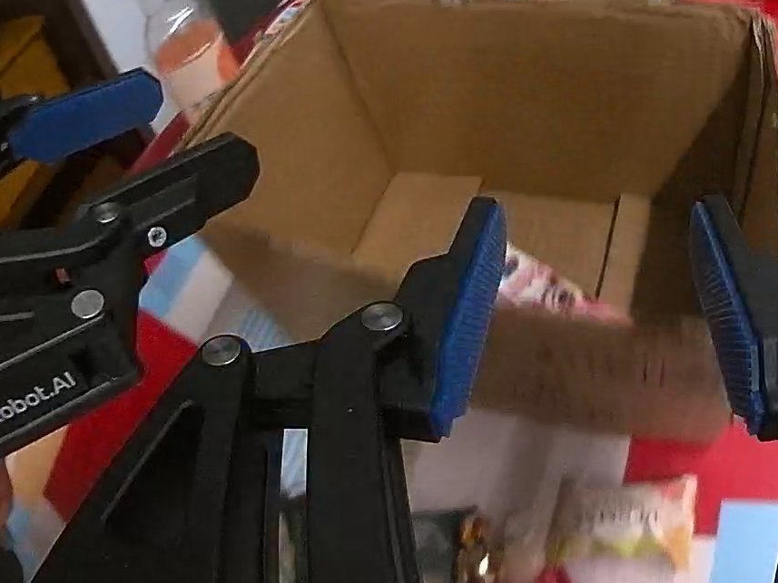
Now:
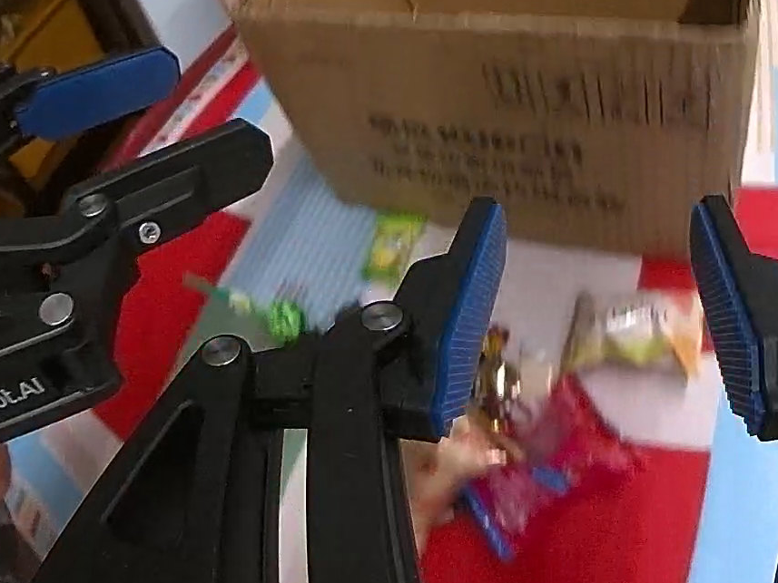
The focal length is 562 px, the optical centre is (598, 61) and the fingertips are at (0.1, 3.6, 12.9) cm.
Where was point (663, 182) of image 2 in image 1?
[654, 372]
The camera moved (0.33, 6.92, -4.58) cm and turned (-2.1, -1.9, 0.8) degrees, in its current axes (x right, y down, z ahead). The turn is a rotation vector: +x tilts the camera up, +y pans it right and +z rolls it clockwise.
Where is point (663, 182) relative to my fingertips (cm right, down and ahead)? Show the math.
Same point in image 1: (654, 372)
Lens distortion: too large to triangulate
Estimated depth: about 22.4 cm
Right of the camera: about 2.6 cm
Down from the camera: about 5.0 cm
From the fingertips = (right, down, depth) - fingertips = (2.6, 5.0, 22.4) - (0.1, 3.6, 12.9) = (2.5, 1.4, 9.5) cm
If I closed now, would that point be between the fingertips? no
